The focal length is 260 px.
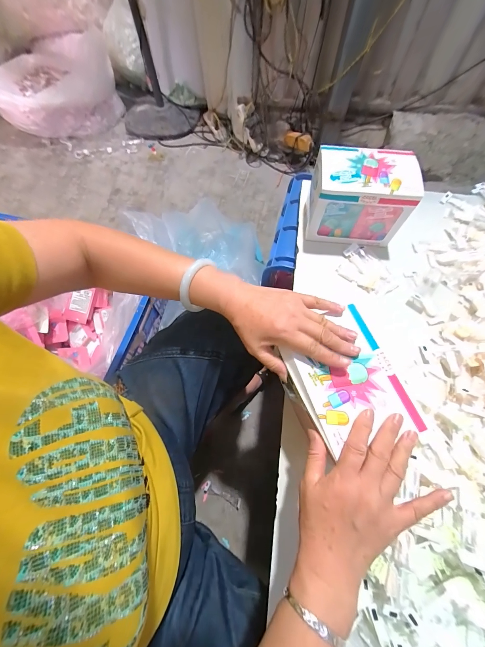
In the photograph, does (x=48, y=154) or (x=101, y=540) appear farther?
(x=48, y=154)

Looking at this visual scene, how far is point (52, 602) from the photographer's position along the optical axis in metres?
0.154

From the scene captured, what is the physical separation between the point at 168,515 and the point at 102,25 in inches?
79.30

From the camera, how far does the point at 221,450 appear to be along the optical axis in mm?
769

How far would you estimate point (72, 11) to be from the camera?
4.202 feet

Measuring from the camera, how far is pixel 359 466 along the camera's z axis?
258 millimetres

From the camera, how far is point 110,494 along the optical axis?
0.213 m

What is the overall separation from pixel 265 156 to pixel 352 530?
1418 millimetres

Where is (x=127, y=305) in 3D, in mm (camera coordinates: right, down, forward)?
(-278, -44, 630)

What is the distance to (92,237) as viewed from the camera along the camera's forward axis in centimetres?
30.8

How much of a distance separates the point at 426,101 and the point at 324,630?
66.94 inches

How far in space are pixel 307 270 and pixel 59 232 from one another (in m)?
0.413

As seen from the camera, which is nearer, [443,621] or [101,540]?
[101,540]

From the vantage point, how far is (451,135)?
115.4 cm

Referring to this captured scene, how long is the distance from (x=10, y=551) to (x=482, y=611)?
46.3 cm

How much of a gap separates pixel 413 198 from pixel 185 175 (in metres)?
1.120

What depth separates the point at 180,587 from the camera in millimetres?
366

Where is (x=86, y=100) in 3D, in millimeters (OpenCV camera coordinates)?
(-732, -1051, 1222)

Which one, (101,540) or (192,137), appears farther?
(192,137)

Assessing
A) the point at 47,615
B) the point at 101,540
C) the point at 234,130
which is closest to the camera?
the point at 47,615

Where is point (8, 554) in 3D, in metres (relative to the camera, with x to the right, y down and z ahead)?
(-0.134, 0.132, 0.148)

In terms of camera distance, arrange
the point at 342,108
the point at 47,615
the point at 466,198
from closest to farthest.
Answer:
the point at 47,615 → the point at 466,198 → the point at 342,108

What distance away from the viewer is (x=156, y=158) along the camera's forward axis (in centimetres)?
125.9
